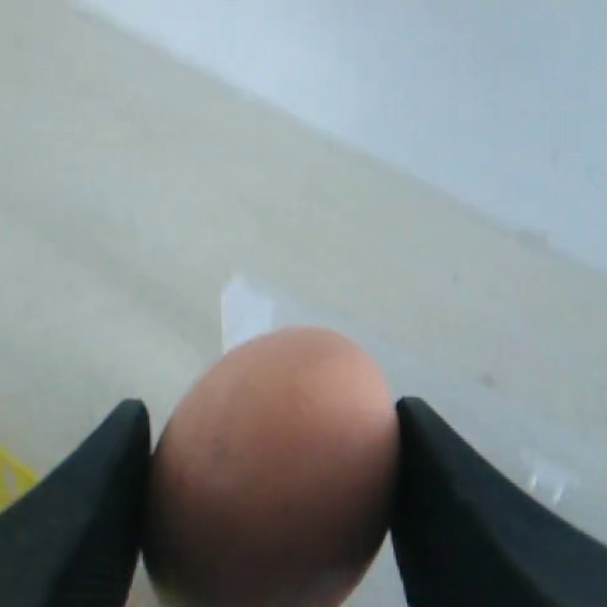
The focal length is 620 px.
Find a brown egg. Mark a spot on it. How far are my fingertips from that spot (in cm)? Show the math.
Where the fingertips would meet: at (272, 443), depth ≈ 12.0 cm
Brown egg: at (275, 467), depth ≈ 9.2 cm
Ahead = object depth - fingertip depth = 9.2 - 12.0 = -2.8 cm
Right of the fingertips ≈ 0.1 cm
Down from the fingertips ≈ -0.4 cm
Total distance = sqrt(ahead^2 + right^2 + down^2) = sqrt((-2.8)^2 + 0.1^2 + (-0.4)^2) = 2.8 cm
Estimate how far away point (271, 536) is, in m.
0.090
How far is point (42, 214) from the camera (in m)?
0.417
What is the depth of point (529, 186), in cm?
41.9
